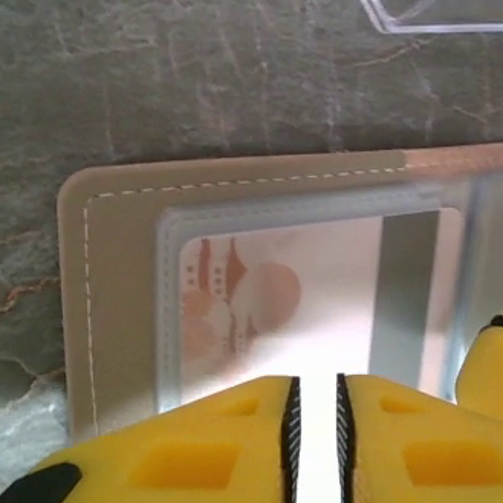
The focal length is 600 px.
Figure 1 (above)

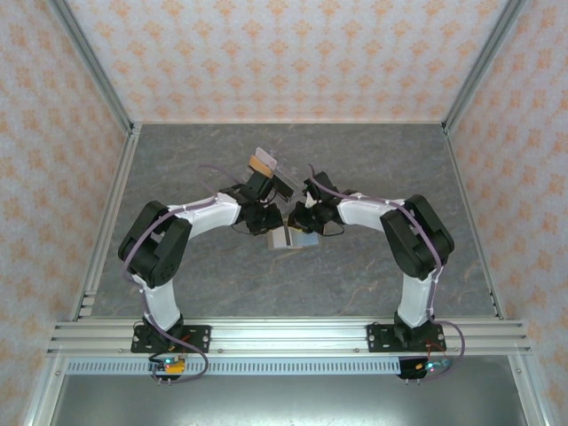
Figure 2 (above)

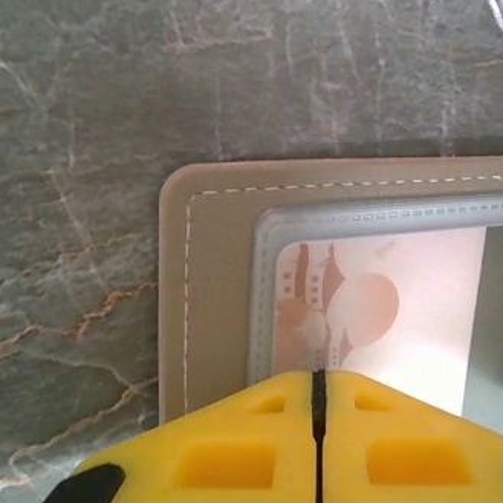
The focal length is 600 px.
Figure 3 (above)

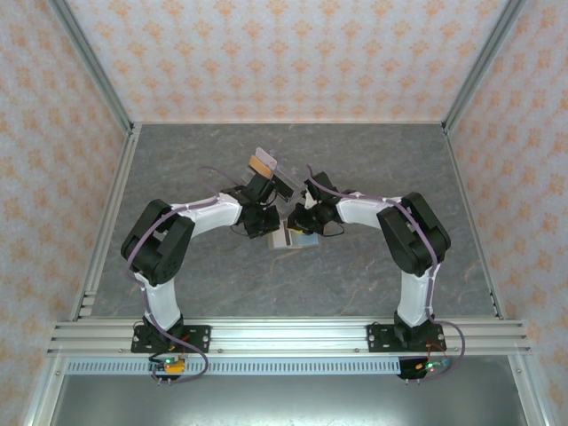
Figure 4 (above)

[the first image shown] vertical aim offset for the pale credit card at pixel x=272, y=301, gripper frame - Up 8 millimeters
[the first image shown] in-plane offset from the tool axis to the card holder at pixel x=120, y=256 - Left 31 millimeters; up 21 millimeters
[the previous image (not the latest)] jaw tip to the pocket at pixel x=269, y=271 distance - 23 millimeters
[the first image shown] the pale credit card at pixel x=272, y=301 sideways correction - Left 8 millimeters
